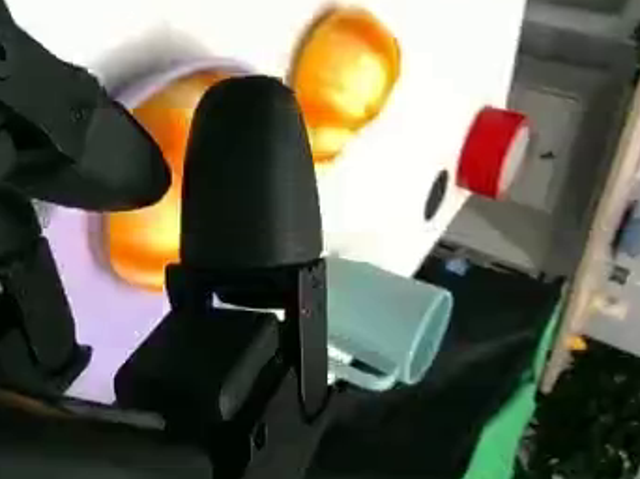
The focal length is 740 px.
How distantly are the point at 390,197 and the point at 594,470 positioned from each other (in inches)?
148.04

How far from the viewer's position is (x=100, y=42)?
300mm

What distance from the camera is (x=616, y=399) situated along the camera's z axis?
397.3cm

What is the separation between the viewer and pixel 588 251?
211.5 centimetres

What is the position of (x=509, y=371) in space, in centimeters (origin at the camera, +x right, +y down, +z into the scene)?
(28.7, 20.4, 115.4)

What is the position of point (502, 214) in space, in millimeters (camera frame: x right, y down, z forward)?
(559, -74, 2389)

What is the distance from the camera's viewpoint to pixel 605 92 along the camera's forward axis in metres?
2.127

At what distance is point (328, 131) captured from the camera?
1.506 ft

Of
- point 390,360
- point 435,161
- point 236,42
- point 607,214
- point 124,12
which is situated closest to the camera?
point 124,12

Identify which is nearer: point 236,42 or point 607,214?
point 236,42

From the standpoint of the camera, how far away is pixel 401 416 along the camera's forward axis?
107.4cm

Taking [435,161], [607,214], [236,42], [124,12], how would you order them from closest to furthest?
[124,12] → [236,42] → [435,161] → [607,214]

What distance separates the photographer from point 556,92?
215.8 cm

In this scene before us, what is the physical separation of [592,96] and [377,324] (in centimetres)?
178.0

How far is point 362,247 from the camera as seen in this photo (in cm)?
66.8

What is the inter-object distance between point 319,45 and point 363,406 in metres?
0.733

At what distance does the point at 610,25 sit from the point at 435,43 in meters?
1.690

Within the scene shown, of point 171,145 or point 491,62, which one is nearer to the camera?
point 171,145

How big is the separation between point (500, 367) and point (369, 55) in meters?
0.803

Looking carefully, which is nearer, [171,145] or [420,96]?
[171,145]

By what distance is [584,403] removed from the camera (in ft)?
13.142

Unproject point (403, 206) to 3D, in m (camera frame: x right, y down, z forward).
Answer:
(0.078, -0.030, 0.729)
